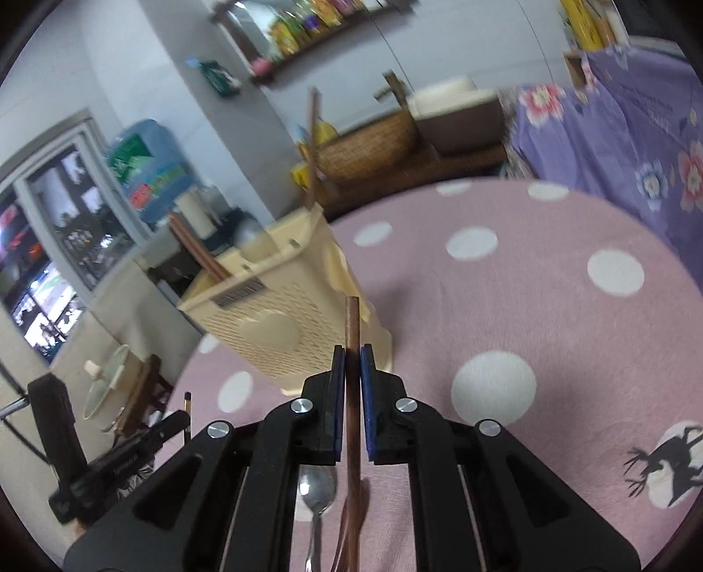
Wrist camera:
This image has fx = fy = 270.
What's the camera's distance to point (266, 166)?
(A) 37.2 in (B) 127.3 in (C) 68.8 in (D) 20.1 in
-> (A) 37.2 in
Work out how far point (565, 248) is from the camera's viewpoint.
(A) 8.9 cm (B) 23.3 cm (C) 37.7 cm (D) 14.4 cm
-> (B) 23.3 cm
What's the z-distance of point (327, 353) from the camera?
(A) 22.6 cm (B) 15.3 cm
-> (A) 22.6 cm
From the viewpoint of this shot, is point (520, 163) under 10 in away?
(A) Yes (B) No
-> (B) No
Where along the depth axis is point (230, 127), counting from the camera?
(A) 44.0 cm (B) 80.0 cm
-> (B) 80.0 cm
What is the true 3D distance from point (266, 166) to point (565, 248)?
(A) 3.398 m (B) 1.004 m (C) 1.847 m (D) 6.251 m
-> (B) 1.004 m
